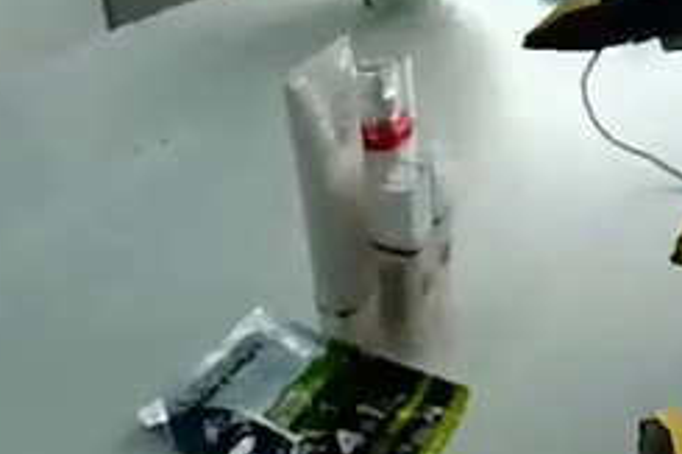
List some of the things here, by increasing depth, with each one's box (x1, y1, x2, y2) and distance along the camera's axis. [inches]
1. white squeeze tube: [284, 39, 373, 320]; 11.3 in
2. clear bottle: [367, 162, 431, 340]; 12.1 in
3. clear bottle: [418, 148, 454, 270]; 12.9 in
4. clear bottle: [356, 56, 418, 209]; 13.3 in

